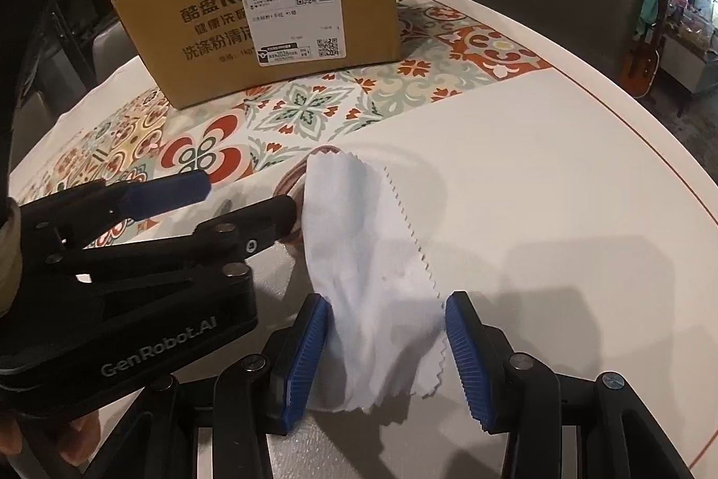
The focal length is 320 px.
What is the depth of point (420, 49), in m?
0.251
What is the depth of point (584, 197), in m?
0.148
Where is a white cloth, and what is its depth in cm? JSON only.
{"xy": [384, 348], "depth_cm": 11.7}
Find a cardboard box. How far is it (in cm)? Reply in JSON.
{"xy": [184, 9], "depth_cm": 17.5}
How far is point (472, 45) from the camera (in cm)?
24.6
